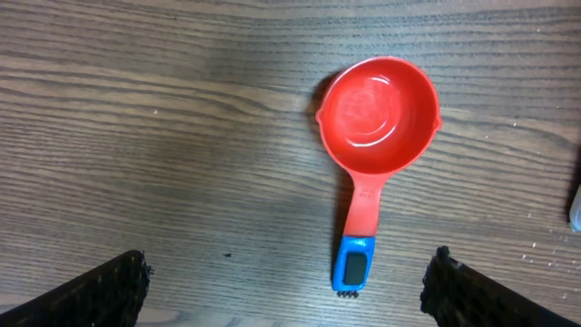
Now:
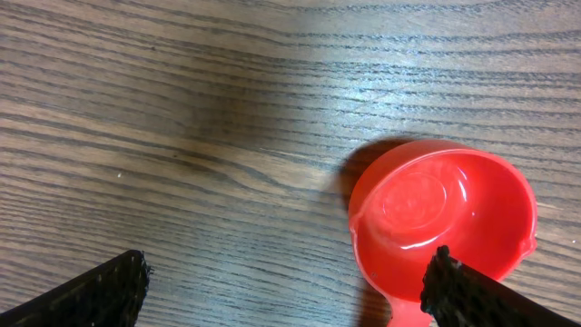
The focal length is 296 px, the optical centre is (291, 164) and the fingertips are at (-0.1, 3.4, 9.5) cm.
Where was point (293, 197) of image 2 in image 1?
[280, 118]
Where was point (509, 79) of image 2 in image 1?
[424, 20]
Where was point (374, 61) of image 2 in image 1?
[328, 15]
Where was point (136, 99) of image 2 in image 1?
[165, 55]
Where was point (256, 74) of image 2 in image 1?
[247, 30]
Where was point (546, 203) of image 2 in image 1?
[463, 109]
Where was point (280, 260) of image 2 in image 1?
[275, 167]
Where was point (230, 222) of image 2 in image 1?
[236, 140]
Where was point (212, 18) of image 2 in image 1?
out of view
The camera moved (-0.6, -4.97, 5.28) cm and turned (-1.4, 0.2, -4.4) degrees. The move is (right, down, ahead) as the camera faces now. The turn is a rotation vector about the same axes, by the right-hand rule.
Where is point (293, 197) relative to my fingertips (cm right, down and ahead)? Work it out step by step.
Match in image 1: (280, 118)
Lens distortion: small
Corrected for the turn = (280, 118) rotated by (1.4, -0.2, 4.4) degrees = (283, 110)
Shift in y = 110 - 197 = -87 px
Pixels from centre = 110 - 164 = -54 px
Depth = (focal length * move down - pixels from centre * move ahead) / shift = (296 * (-4.97) - (-54) * 5.28) / (-87) = (-1471.12 - (-285.12)) / (-87) = -1186 / (-87) = 13.6 cm
Right of the camera = (x - centre x) * depth / focal length = (293 - 291) * 13.6 / 296 = 0.1 cm
Down from the camera = (y - centre y) * depth / focal length = (197 - 164) * 13.6 / 296 = 1.5 cm
From the fingertips = (right, down, depth) - fingertips = (0.1, 1.5, 13.6) - (-0.1, 3.4, 9.5) = (0.2, -1.9, 4.1) cm
Between the fingers? no
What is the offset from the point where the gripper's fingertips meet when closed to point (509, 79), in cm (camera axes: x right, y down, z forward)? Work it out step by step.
Match in image 1: (424, 20)
Lens distortion: small
Corrected for the turn = (424, 20) rotated by (1.4, -0.2, 4.4) degrees = (435, 22)
Shift in x = 435 - 509 = -74 px
Pixels from centre = 435 - 291 = 144 px
Depth = (focal length * move right - pixels from centre * move ahead) / shift = (296 * (-0.6) - 144 * 5.28) / (-74) = (-177.6 - 760.32) / (-74) = -937.92 / (-74) = 12.7 cm
Right of the camera ~ 9.5 cm
Down from the camera ~ -3.7 cm
From the fingertips = (right, down, depth) - fingertips = (9.5, -3.7, 12.7) - (-0.1, 3.4, 9.5) = (9.6, -7.1, 3.2) cm
Between the fingers? no
